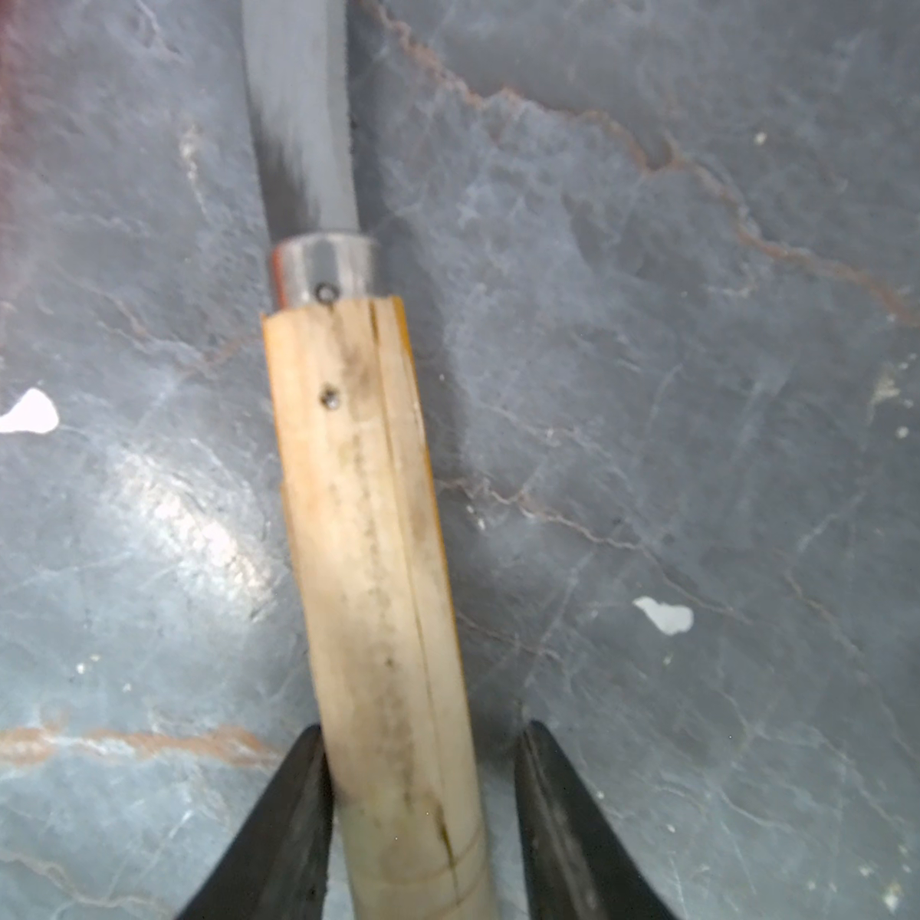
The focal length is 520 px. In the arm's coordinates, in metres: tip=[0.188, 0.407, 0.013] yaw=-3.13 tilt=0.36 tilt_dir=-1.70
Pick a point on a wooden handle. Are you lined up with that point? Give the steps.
Wooden handle: at (438, 841)
Spot straight below the gripper: (431, 753)
Error right in the picture ≈ 0.000 m
Error up in the picture ≈ 0.000 m
Picture right, in the arm's axes = (cos(yaw), sin(yaw)) = (cos(-3.13), sin(-3.13)) = (-1.000, -0.012)
Picture up, in the arm's axes = (-sin(yaw), cos(yaw)) = (0.012, -1.000)
Move = error right * picture right + error up * picture up = 0.000 * (-1.000, -0.012) + 0.000 * (0.012, -1.000) = (0.000, 0.000) m
New position = tip + move = (0.188, 0.407) + (0.000, 0.000) = (0.188, 0.407) m
Length of the move = sqrt(0.000^2 + 0.000^2) = 0.000 m
Lined up (within 0.02 m)? 0.000 < 0.02, so yes
